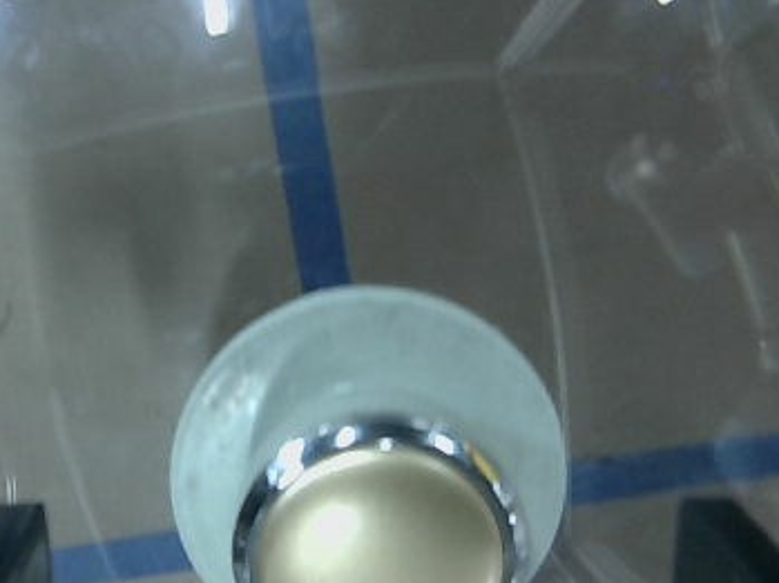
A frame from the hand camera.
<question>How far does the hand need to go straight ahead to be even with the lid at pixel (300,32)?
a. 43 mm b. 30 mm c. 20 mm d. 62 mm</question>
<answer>d.</answer>
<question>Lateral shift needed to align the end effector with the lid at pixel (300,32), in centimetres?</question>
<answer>left: 1.0 cm</answer>
